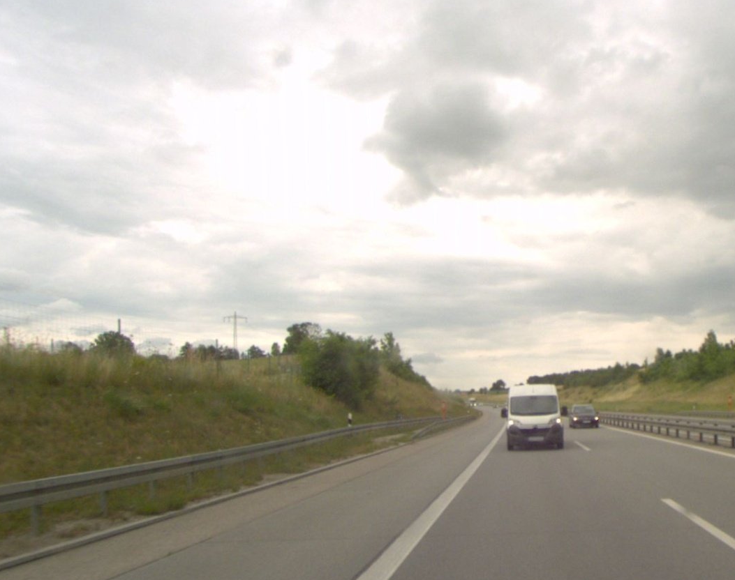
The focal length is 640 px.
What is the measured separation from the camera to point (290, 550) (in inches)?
305

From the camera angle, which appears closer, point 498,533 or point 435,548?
point 435,548

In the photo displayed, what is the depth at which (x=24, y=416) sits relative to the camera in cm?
1284

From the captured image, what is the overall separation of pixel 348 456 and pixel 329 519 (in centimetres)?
1154

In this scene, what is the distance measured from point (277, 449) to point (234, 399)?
429 centimetres

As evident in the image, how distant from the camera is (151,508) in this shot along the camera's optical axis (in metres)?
11.0

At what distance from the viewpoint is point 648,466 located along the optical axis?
1486 cm

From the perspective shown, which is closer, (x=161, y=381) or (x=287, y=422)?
(x=161, y=381)

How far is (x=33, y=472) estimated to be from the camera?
36.4 ft

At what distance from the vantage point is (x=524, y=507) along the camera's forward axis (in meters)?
9.72

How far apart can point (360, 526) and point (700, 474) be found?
26.9 feet

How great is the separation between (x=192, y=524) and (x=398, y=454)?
13.8 m

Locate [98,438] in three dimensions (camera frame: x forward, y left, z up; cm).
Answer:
(1356, 497, -296)

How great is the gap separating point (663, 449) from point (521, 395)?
565 cm

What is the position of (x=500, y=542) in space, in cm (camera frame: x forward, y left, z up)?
(726, -160, -305)

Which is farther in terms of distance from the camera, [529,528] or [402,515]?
[402,515]

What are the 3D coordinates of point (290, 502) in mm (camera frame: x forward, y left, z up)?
(12113, 1372, -3988)

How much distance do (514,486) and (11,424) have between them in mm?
8966

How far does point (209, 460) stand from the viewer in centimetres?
1294

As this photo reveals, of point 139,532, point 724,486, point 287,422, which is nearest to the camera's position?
point 139,532

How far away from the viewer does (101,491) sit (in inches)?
386

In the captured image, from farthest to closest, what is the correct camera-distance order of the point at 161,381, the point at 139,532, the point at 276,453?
the point at 161,381 → the point at 276,453 → the point at 139,532

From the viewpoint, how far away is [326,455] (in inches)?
827
